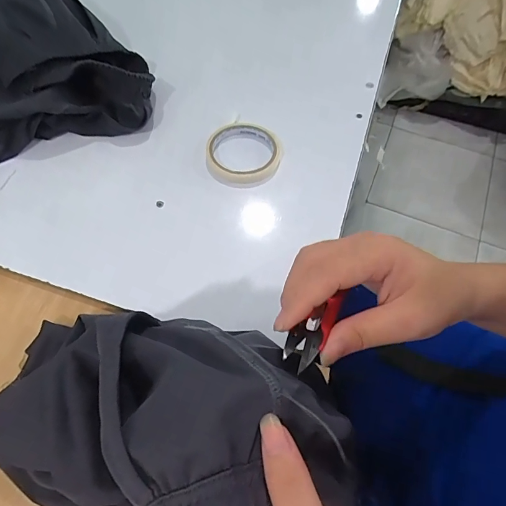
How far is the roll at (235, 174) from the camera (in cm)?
49.3
